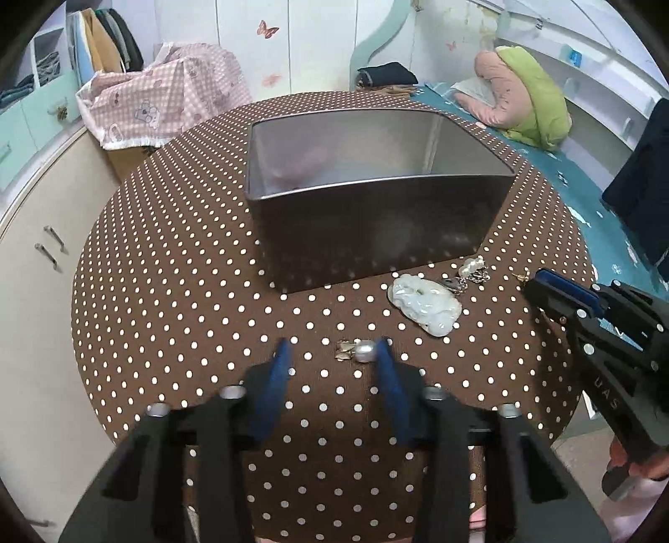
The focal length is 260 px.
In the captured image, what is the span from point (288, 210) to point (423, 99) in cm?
163.9

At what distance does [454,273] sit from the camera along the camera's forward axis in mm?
160

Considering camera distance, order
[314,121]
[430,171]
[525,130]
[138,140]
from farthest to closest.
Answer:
[525,130] → [138,140] → [430,171] → [314,121]

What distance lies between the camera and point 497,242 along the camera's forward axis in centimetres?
17.6

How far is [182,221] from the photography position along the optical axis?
7.57 inches

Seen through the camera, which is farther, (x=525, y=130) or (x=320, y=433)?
(x=525, y=130)

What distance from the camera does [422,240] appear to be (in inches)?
5.60

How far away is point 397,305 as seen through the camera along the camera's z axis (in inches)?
5.62

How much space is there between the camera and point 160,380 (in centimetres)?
11.7

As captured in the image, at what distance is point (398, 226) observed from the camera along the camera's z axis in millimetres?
128

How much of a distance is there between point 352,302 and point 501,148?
0.336 meters

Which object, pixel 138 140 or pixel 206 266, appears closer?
pixel 206 266

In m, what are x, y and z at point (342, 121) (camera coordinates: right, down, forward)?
(0.005, -0.114, 0.161)

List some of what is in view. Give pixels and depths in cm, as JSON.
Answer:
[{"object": "round table", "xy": [167, 272], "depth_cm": 16.1}, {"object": "pearl earring", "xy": [362, 349], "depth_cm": 12.3}, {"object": "dark metal box", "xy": [376, 234], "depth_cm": 12.9}, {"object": "white jade pendant", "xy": [427, 305], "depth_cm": 13.8}]

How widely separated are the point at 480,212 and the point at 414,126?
0.306 feet

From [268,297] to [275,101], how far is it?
396mm

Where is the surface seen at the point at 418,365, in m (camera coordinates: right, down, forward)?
(0.043, 0.045, 0.126)

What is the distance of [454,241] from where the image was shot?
0.494 ft
